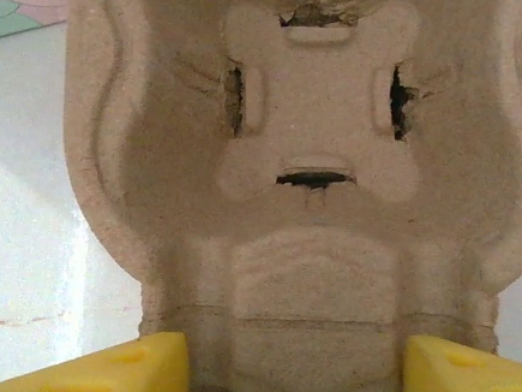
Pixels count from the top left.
The carrier at pixel (316,139) sits 11.6 cm from the camera.
Between point (360,1) and point (106,362), the one closer to the camera is point (106,362).
The carrier at pixel (316,139) and point (464,186) sit about 3.7 cm from each other.
The depth at point (515,226) is 8.3 cm.
Relative to the camera, point (52,50) sits at a depth of 19.1 cm.
